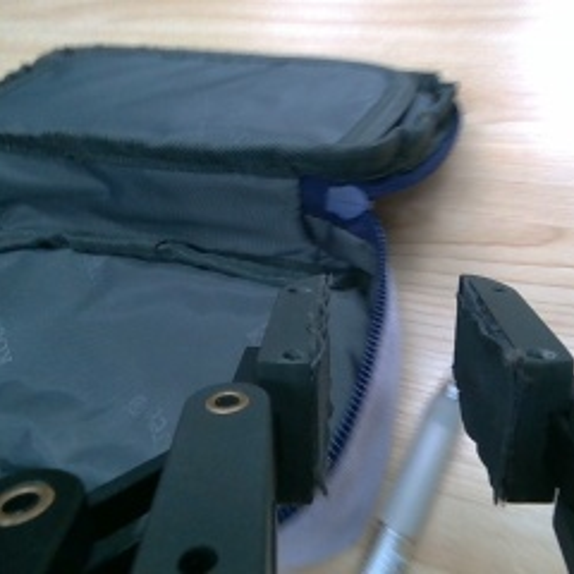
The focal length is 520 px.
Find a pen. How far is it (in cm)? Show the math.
Position in the image: (410, 505)
Opposite edges: (400, 474), (436, 489)
Size in the image = √((436 - 400)² + (489 - 474)²) = 39 px
Actual size ≈ 1.1 cm
Distance from the camera = focal length × actual size / size in the image = 520 × 1.1 / 39 = 14.7 cm
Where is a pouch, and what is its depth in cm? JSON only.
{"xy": [70, 261], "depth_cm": 20.3}
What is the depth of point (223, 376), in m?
0.17
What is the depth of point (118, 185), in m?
0.19
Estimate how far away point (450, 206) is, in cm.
19.4
